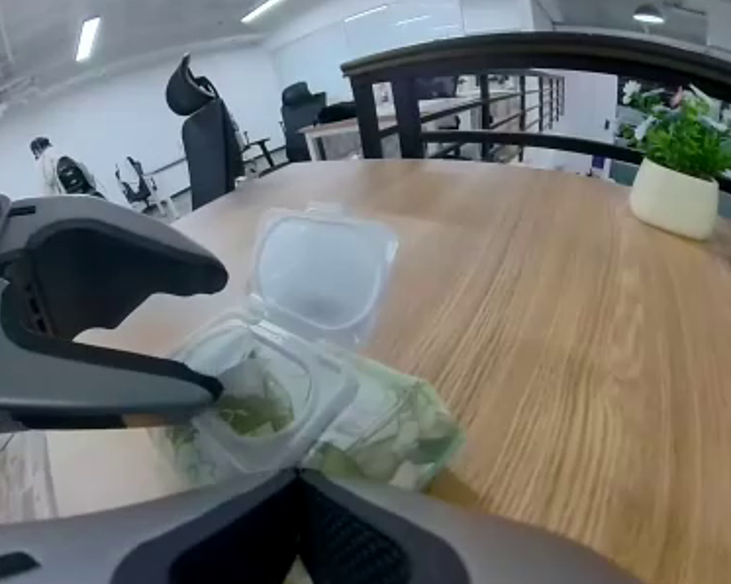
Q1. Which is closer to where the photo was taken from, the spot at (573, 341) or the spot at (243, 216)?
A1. spot at (573, 341)

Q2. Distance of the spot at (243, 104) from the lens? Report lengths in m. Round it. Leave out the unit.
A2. 4.92

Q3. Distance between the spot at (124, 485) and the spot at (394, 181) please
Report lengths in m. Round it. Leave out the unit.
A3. 0.59

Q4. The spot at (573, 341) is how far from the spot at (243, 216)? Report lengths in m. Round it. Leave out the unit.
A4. 0.55

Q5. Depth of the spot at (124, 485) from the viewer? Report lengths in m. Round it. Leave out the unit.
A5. 0.13

